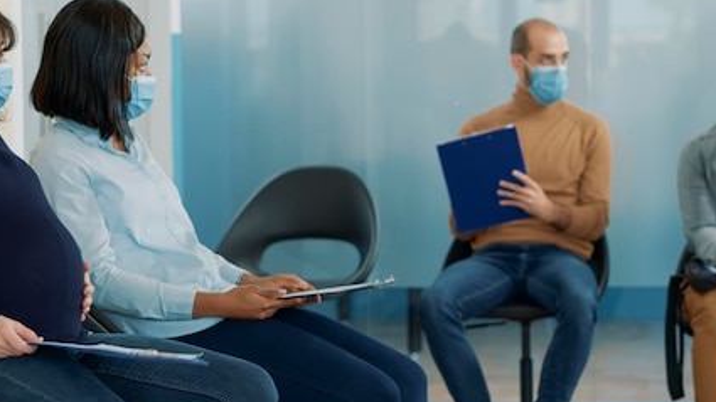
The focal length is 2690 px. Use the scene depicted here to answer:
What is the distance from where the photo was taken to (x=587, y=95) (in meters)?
9.30

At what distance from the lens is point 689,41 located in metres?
9.23

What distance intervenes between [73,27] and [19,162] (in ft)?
1.67

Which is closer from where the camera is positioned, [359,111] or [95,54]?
[95,54]

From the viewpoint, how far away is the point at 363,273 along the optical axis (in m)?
8.05

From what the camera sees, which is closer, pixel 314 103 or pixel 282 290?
pixel 282 290

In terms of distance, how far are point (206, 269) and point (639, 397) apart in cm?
385

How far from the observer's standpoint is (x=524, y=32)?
341 inches

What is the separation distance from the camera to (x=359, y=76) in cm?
950

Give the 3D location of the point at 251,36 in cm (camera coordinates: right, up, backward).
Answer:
(-38, 59, -956)

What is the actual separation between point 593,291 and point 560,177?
0.57 metres

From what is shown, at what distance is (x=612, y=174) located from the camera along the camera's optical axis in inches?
369

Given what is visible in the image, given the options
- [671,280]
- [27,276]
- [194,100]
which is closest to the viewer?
[27,276]

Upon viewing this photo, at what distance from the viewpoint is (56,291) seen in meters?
4.94

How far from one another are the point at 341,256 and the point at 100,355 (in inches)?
174

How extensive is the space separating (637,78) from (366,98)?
3.16 feet

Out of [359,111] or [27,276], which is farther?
[359,111]

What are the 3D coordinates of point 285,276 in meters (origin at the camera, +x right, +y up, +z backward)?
(-0.16, -0.16, -5.79)

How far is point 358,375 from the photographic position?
544 centimetres

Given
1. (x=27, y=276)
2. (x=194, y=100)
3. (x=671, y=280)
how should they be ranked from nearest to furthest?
(x=27, y=276), (x=671, y=280), (x=194, y=100)

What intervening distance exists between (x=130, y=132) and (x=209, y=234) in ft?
12.7

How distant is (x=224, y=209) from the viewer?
31.6 feet

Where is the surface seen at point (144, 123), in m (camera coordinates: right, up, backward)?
(-0.74, 0.27, -9.28)
